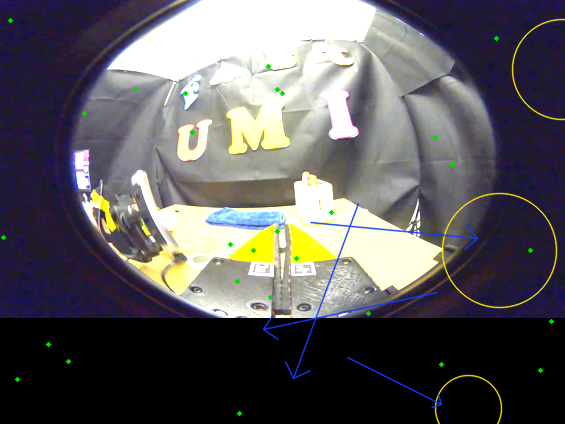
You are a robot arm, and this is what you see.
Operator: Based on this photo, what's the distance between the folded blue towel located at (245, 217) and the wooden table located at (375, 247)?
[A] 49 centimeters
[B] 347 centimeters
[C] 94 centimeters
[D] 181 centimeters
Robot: [A]
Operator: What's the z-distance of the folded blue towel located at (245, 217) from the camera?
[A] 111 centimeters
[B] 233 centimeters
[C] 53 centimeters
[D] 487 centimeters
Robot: [C]
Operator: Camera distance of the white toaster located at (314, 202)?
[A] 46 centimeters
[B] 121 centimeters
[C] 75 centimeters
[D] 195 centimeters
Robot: [A]
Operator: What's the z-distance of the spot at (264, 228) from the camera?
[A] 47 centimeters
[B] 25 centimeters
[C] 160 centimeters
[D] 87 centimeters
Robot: [A]
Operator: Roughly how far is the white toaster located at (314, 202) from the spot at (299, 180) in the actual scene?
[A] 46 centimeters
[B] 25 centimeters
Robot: [B]
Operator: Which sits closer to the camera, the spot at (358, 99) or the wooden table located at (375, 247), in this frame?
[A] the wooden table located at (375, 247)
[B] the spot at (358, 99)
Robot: [A]
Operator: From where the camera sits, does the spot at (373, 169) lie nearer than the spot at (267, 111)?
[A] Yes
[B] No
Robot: [A]
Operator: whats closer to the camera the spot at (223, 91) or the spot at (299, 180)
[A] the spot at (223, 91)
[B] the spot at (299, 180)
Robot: [B]
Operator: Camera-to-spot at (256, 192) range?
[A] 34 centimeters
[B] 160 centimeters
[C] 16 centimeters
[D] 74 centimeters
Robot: [D]
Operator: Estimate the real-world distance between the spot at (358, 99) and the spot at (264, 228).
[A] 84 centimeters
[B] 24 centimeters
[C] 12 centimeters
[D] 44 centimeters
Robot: [A]
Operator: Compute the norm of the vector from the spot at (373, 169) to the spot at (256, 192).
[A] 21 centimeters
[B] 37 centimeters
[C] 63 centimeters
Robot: [C]
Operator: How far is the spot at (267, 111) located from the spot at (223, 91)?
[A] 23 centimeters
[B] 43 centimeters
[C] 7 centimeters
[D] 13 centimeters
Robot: [B]
